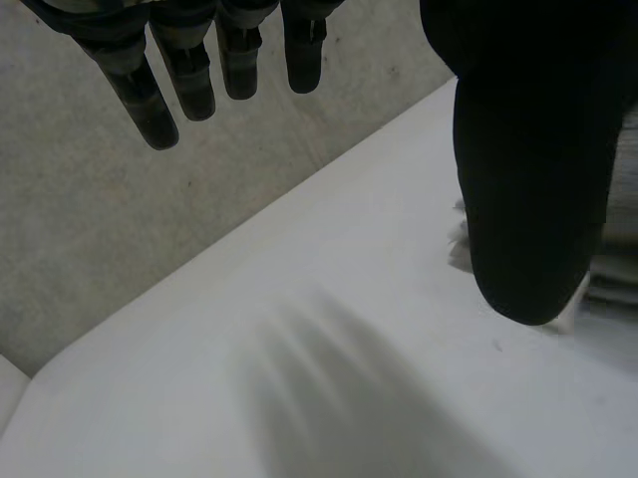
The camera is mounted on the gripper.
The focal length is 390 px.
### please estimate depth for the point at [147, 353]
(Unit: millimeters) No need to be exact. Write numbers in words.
four hundred twenty-four millimetres

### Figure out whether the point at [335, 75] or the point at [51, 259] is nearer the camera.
the point at [51, 259]

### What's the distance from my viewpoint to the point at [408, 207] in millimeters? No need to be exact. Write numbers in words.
four hundred one millimetres

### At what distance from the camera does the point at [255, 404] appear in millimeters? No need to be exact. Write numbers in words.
two hundred sixty-eight millimetres

